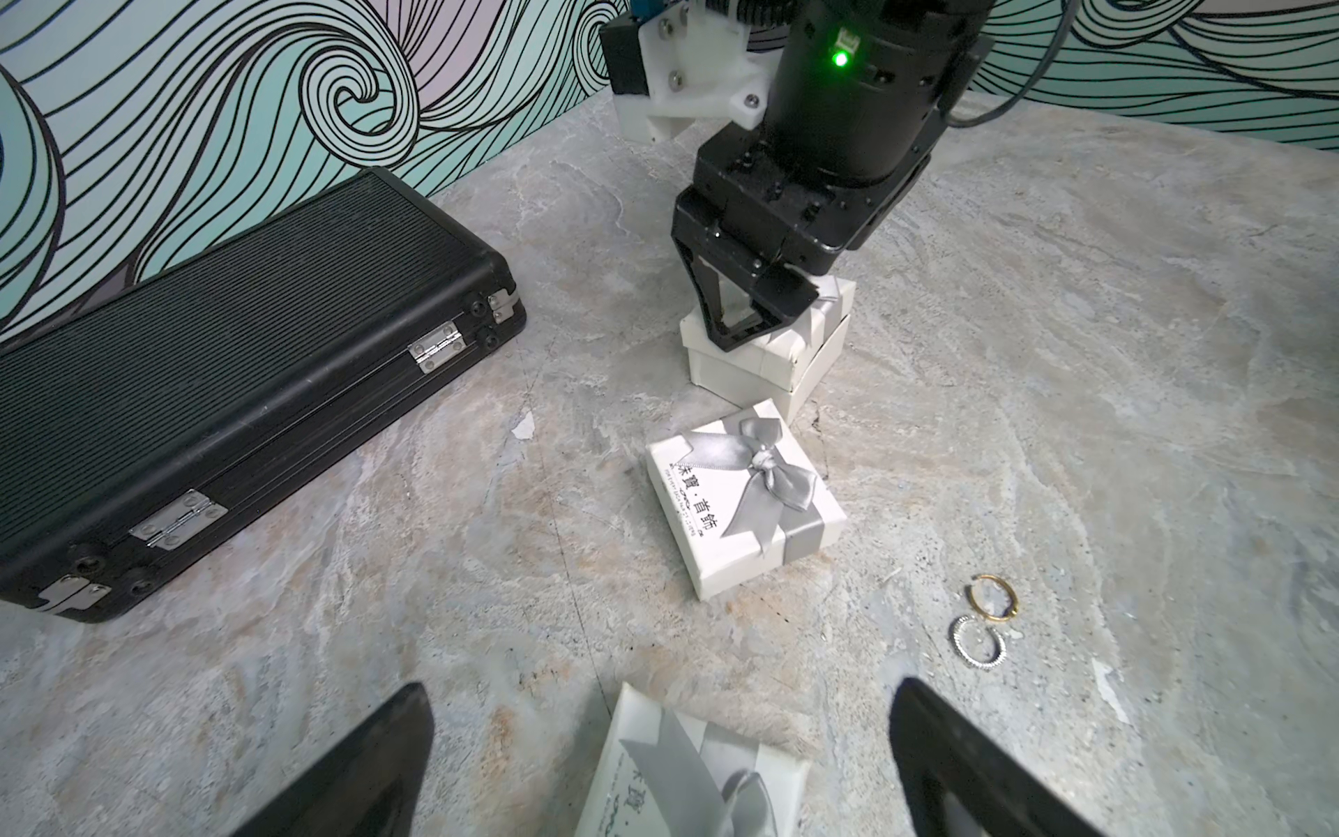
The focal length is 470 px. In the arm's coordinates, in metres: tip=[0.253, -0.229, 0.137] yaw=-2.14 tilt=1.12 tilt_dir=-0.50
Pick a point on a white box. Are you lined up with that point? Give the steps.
White box: pixel (676, 762)
Where the gripper would land if it went straight down: (696, 742)
Error right in the image: about -0.007 m
Error up in the image: about -0.006 m
Image right, in the arm's axes = (cos(yaw), sin(yaw)) = (cos(-2.14), sin(-2.14)) = (-0.539, -0.842)
Image up, in the arm's axes = (-sin(yaw), cos(yaw)) = (0.842, -0.539)
Move = error right * image right + error up * image up = -0.007 * (-0.539, -0.842) + (-0.006) * (0.842, -0.539) = (-0.001, 0.009) m
New position = tip + move = (0.253, -0.229) + (-0.001, 0.009) = (0.252, -0.220) m
Length of the move = sqrt((-0.001)^2 + 0.009^2) = 0.009 m
Lined up (within 0.02 m)? 0.009 < 0.02, so yes
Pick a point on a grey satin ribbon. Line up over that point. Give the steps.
Grey satin ribbon: pixel (708, 792)
Where the gripper would land if it went straight down: (696, 742)
Error right in the image: about 0.004 m
Error up in the image: about -0.013 m
Image right, in the arm's axes = (cos(yaw), sin(yaw)) = (cos(-2.14), sin(-2.14)) = (-0.539, -0.842)
Image up, in the arm's axes = (-sin(yaw), cos(yaw)) = (0.842, -0.539)
Move = error right * image right + error up * image up = 0.004 * (-0.539, -0.842) + (-0.013) * (0.842, -0.539) = (-0.013, 0.004) m
New position = tip + move = (0.253, -0.229) + (-0.013, 0.004) = (0.240, -0.225) m
Length of the move = sqrt((-0.013)^2 + 0.004^2) = 0.014 m
Lined up before moving (within 0.02 m)? 0.014 < 0.02, so yes
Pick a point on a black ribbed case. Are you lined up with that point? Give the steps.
Black ribbed case: pixel (183, 402)
Where the gripper would land if it went straight down: (696, 742)
Error right in the image: about -0.286 m
Error up in the image: about 0.155 m
Image right, in the arm's axes = (cos(yaw), sin(yaw)) = (cos(-2.14), sin(-2.14)) = (-0.539, -0.842)
Image up, in the arm's axes = (-sin(yaw), cos(yaw)) = (0.842, -0.539)
Move = error right * image right + error up * image up = -0.286 * (-0.539, -0.842) + 0.155 * (0.842, -0.539) = (0.285, 0.157) m
New position = tip + move = (0.253, -0.229) + (0.285, 0.157) = (0.538, -0.072) m
Length of the move = sqrt(0.285^2 + 0.157^2) = 0.325 m
Lined up (within 0.02 m)? 0.325 >= 0.02, so no
